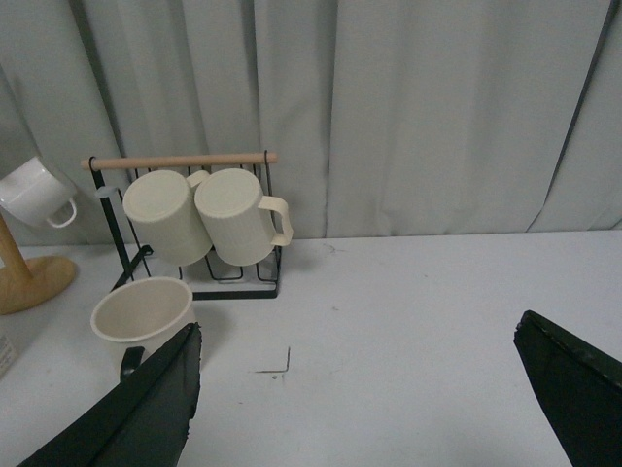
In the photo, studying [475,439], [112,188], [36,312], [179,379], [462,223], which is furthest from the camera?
[462,223]

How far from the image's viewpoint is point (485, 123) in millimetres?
525

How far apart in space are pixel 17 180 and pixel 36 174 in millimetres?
23

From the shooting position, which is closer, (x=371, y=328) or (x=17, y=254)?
(x=371, y=328)

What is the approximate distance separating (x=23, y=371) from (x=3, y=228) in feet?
0.65

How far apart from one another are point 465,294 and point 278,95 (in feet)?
1.17

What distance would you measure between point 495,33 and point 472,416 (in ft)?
1.42

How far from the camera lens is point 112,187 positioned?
445mm

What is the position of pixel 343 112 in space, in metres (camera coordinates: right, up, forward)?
(0.042, 0.164, 0.505)

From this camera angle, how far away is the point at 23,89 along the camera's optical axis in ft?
1.58

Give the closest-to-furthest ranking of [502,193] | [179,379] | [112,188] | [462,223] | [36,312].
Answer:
[179,379]
[112,188]
[36,312]
[502,193]
[462,223]

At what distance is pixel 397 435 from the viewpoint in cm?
34.9

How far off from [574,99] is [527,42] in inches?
4.12

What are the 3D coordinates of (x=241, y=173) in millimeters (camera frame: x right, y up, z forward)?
(-80, 74, 444)

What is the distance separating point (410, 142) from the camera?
53.9cm

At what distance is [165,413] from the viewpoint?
0.08 m

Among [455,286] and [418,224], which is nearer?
[455,286]

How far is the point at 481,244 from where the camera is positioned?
2.035 ft

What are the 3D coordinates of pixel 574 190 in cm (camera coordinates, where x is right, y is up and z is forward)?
(40.4, 7.3, 58.8)

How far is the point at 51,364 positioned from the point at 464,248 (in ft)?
1.88

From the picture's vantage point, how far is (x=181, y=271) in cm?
54.9

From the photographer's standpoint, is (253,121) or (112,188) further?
(253,121)

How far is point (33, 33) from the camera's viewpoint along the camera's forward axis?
1.472 feet
